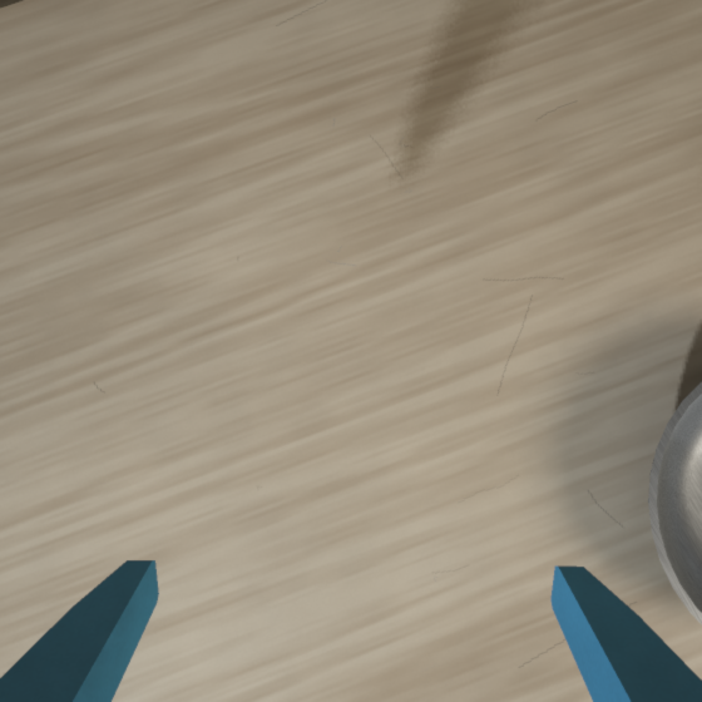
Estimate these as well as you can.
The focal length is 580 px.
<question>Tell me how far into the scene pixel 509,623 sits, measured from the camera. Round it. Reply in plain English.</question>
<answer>About 9 inches from the camera.</answer>
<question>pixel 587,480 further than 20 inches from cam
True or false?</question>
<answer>False.</answer>
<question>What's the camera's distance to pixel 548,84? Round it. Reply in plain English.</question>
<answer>Somewhere near 10 inches.</answer>
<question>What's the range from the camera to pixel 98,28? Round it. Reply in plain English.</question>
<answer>Looks like 10 inches.</answer>
